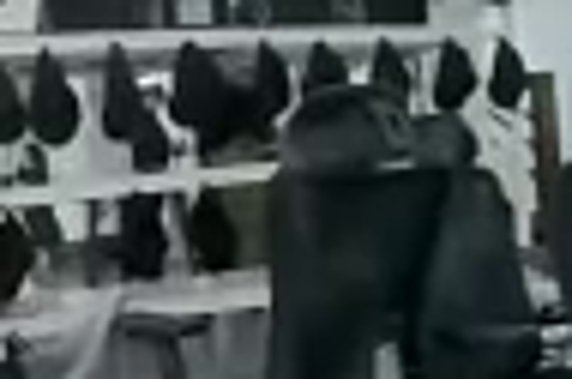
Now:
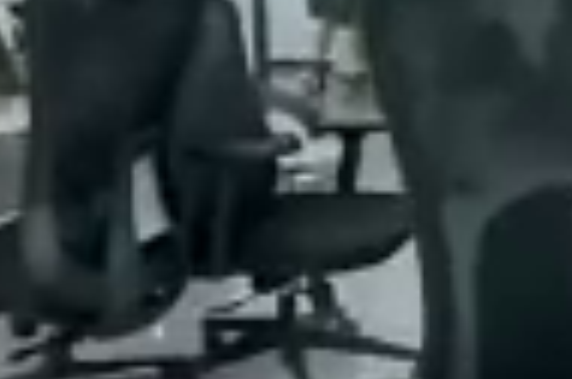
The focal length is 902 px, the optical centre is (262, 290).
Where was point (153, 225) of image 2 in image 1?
out of view
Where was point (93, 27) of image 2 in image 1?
[331, 217]
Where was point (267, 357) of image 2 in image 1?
out of view
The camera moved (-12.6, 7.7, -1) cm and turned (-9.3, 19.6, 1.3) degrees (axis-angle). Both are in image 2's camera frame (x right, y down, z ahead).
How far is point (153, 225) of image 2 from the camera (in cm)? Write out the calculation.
Match in image 1: out of view, so can't triangulate
Estimated depth: about 176.3 cm
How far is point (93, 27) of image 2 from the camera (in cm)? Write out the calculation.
Match in image 1: (331, 217)
Lens distortion: too large to triangulate
Estimated depth: about 151.8 cm
